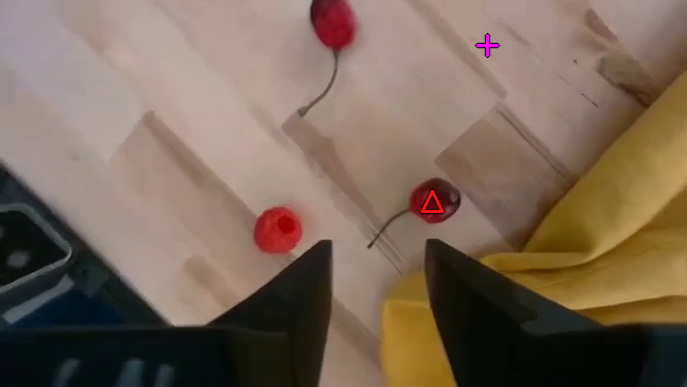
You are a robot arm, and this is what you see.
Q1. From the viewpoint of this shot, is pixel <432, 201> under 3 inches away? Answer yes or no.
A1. no

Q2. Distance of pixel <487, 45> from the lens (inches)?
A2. 6.0 inches

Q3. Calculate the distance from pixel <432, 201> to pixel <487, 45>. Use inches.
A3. 2.8 inches

